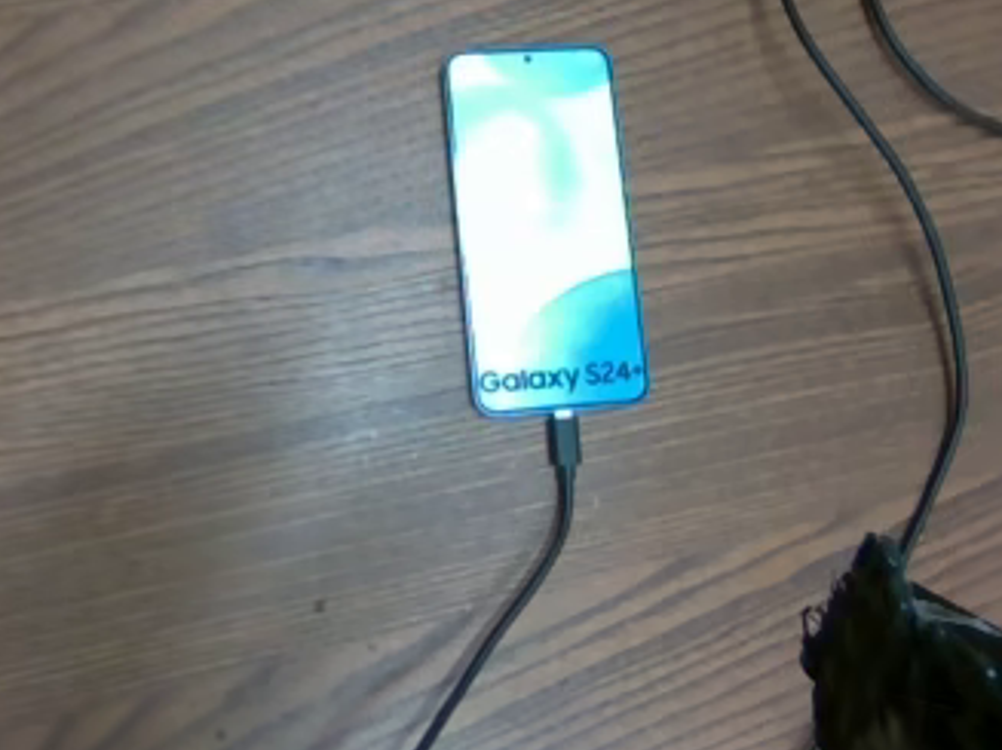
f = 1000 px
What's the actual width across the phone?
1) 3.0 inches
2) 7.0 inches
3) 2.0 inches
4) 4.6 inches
1
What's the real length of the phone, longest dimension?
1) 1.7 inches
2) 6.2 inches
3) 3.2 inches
2
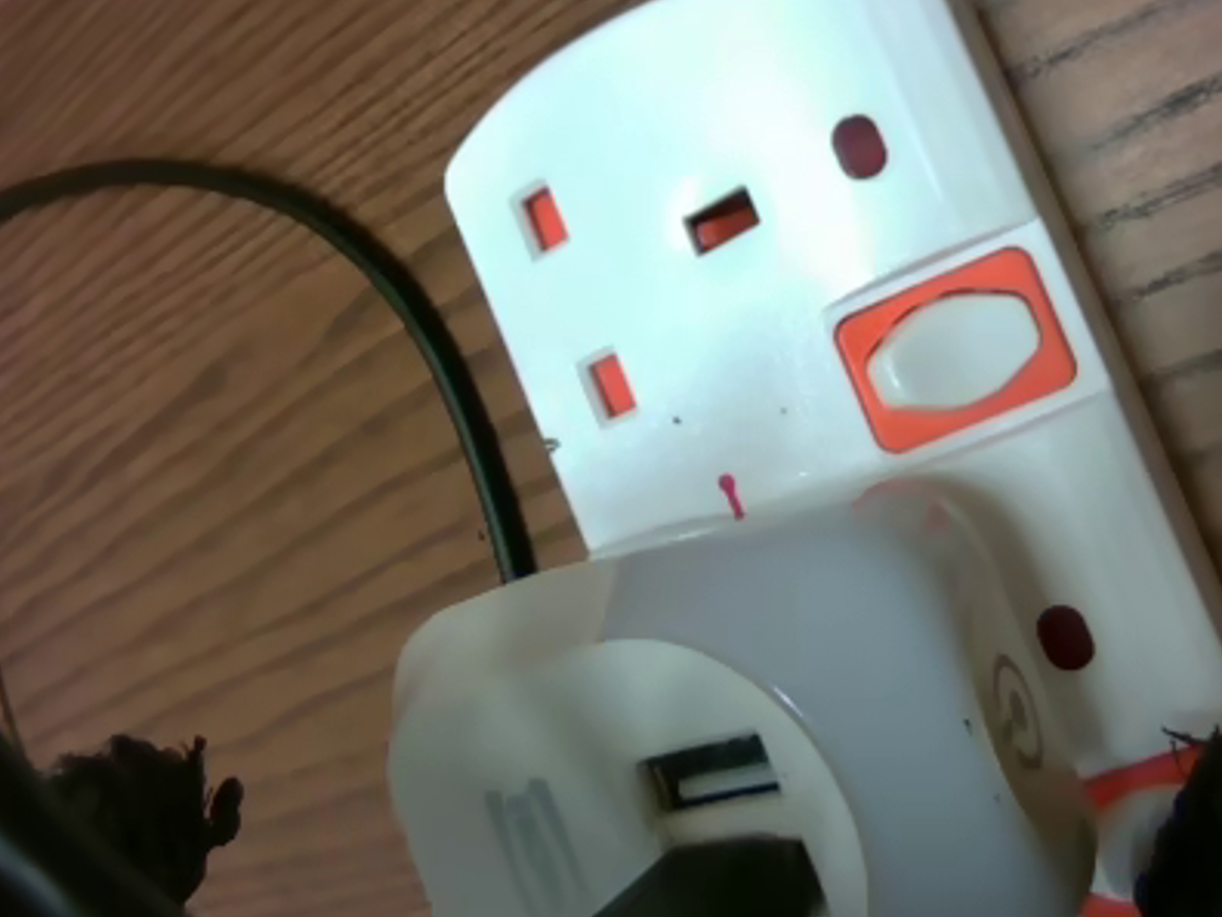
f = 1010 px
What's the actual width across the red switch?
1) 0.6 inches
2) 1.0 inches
1
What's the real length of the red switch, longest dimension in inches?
0.8 inches
